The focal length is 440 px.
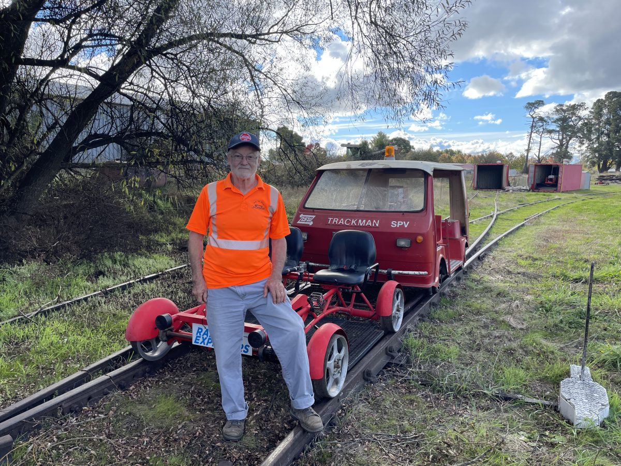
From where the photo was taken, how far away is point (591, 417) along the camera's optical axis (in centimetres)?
335

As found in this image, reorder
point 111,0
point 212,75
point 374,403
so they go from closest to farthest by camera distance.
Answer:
point 374,403
point 111,0
point 212,75

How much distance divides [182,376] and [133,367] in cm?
44

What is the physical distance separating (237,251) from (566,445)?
274 centimetres

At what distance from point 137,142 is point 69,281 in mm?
2467

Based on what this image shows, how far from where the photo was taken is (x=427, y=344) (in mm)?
4871

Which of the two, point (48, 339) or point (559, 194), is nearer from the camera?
point (48, 339)

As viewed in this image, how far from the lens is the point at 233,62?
22.9 ft

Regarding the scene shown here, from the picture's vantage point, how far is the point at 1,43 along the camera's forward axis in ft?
18.6

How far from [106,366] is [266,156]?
17.3 feet

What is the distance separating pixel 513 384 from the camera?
13.2 feet

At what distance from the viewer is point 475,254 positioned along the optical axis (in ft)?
31.9

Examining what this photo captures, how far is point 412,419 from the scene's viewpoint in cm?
352

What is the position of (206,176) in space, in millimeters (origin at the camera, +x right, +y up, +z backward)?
(-1856, 1014, -7887)

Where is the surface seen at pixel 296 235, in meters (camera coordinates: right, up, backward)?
(-0.18, -0.04, -5.52)

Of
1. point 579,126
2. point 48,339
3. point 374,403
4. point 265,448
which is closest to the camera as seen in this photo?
point 265,448

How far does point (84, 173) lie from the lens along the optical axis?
28.2 feet

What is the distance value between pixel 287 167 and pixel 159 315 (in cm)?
599

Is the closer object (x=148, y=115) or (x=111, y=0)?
(x=111, y=0)

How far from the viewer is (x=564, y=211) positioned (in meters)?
20.1

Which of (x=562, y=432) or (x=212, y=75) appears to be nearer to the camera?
(x=562, y=432)

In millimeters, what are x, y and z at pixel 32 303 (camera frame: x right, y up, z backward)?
(-3657, -924, -5809)

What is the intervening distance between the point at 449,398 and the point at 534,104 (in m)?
76.5
